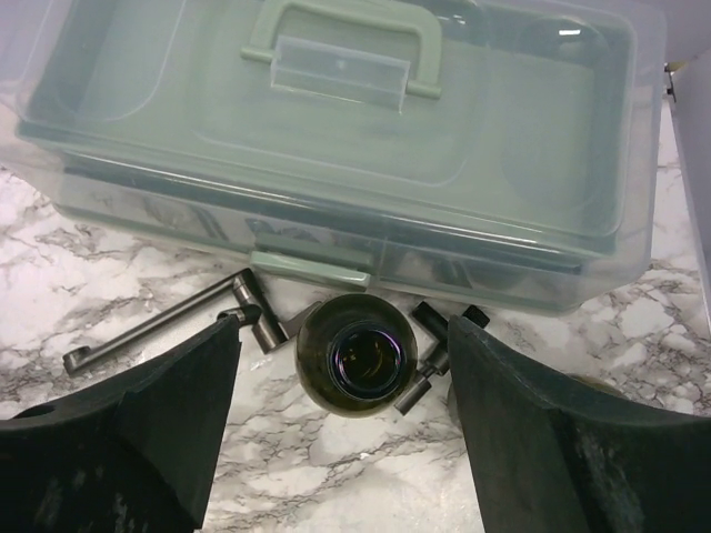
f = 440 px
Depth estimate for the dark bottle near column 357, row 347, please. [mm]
Roughly 155 millimetres.

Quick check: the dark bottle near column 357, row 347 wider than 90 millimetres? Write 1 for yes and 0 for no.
0

